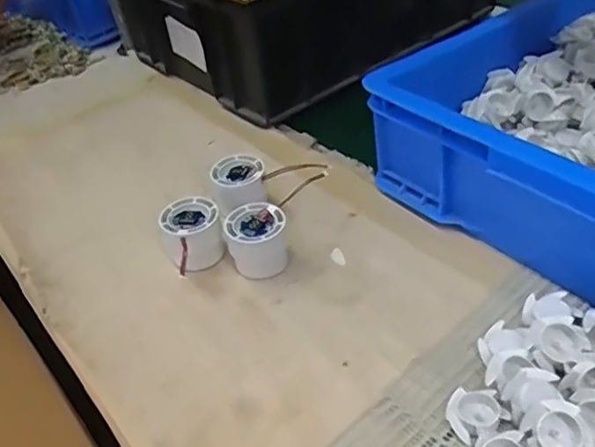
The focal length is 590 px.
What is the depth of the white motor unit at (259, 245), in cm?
53.6
